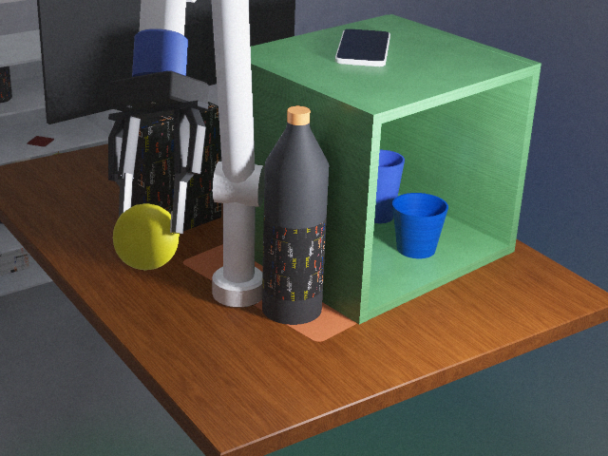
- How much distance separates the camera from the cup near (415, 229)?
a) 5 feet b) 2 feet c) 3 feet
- a) 5 feet
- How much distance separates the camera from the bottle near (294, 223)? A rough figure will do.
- 5 feet
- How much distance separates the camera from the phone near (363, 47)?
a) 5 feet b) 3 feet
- a) 5 feet
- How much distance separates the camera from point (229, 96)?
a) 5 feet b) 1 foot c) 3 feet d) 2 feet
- a) 5 feet
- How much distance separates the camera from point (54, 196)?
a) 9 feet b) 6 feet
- b) 6 feet
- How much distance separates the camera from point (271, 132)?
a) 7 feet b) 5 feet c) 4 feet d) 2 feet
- b) 5 feet
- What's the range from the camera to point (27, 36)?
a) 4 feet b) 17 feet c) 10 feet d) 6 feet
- c) 10 feet
